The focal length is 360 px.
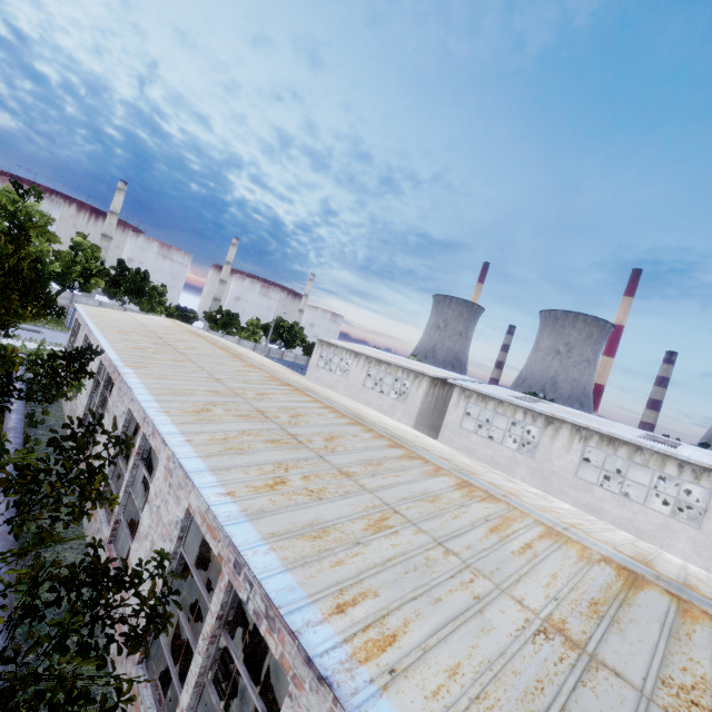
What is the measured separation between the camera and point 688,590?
21.2 ft

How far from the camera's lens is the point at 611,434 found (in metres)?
20.2

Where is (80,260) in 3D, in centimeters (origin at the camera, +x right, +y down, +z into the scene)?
(-3700, -1278, 4784)

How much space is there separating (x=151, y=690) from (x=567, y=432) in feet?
75.6

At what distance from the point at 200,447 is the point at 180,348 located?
11674mm

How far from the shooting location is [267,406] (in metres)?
11.4

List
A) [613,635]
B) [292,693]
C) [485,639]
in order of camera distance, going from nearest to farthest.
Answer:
[292,693]
[485,639]
[613,635]

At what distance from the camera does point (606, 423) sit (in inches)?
966

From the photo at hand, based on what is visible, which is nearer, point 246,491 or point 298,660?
point 298,660

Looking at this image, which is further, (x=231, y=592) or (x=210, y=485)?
(x=210, y=485)

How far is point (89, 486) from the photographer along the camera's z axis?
13.8ft

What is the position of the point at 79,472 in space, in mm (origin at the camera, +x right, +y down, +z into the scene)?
(-3091, 1300, 3980)

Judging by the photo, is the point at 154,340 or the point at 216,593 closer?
the point at 216,593

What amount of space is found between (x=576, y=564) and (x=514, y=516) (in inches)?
56.9

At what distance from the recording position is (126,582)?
341 cm

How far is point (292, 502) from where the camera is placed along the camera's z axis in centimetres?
620

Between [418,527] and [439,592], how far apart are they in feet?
4.93

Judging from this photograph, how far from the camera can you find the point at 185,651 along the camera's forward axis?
809 cm

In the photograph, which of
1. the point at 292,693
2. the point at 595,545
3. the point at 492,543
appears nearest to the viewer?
the point at 292,693

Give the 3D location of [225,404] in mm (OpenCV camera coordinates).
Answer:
(-3904, 1445, 10633)

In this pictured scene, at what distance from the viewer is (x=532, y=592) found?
17.3 ft

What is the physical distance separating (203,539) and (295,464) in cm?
745

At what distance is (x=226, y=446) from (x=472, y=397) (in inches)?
882
